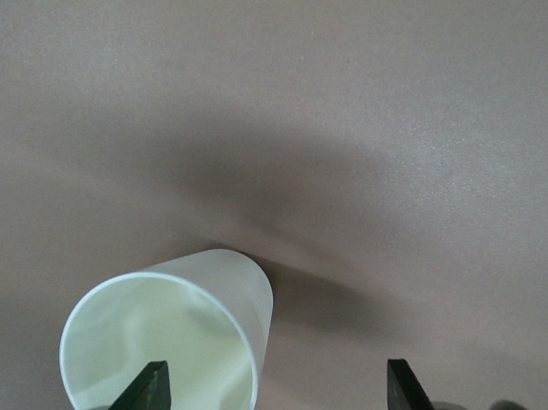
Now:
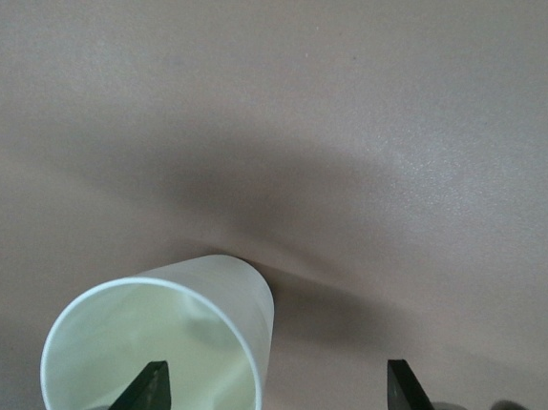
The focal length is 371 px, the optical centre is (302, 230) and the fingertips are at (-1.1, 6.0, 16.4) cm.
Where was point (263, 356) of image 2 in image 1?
[261, 348]
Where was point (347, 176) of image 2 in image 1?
[341, 174]
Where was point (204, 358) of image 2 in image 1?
[207, 346]
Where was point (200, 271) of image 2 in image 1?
[203, 265]
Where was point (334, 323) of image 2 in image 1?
[331, 313]
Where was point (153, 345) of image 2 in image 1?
[159, 334]
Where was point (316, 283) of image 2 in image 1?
[314, 275]
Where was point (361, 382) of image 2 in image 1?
[357, 368]
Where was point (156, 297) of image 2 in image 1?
[161, 289]
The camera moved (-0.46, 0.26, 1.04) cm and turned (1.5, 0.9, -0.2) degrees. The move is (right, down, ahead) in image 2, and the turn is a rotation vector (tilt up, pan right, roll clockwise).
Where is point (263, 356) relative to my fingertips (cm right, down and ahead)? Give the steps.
Match in image 1: (261, 348)
Lens distortion: small
Corrected for the turn = (261, 348) rotated by (-1.5, -0.9, 0.2) degrees = (254, 359)
Shift in x = 254 − 263 = -9 px, too small to triangulate
Depth ≈ 13.2 cm
Right of the camera = (x − centre x) × depth / focal length = (263 − 302) × 13.2 / 371 = -1.4 cm
Down from the camera = (y − centre y) × depth / focal length = (356 − 230) × 13.2 / 371 = 4.5 cm
From the fingertips = (right, down, depth) − fingertips = (-1.4, 4.5, 13.2) − (-1.1, 6.0, 16.4) = (-0.3, -1.5, -3.2) cm
Between the fingers? no
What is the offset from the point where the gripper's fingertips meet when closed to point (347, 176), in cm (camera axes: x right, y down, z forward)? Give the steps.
Match in image 1: (341, 174)
Lens distortion: small
Corrected for the turn = (341, 174) rotated by (-1.5, -0.9, 0.2) degrees = (335, 184)
Shift in x = 335 − 347 = -12 px
Pixels from centre = 335 − 302 = 33 px
Depth = (focal length × move right − pixels from centre × move ahead) / shift = (371 × (-0.46) − 33 × 1.04) / (-12) = (-170.66 − 34.32) / (-12) = -204.98 / (-12) = 17.1 cm
Right of the camera = (x − centre x) × depth / focal length = (347 − 302) × 17.1 / 371 = 2.1 cm
Down from the camera = (y − centre y) × depth / focal length = (176 − 230) × 17.1 / 371 = -2.5 cm
From the fingertips = (right, down, depth) − fingertips = (2.1, -2.5, 17.1) − (-1.1, 6.0, 16.4) = (3.2, -8.5, 0.7) cm
Between the fingers? no
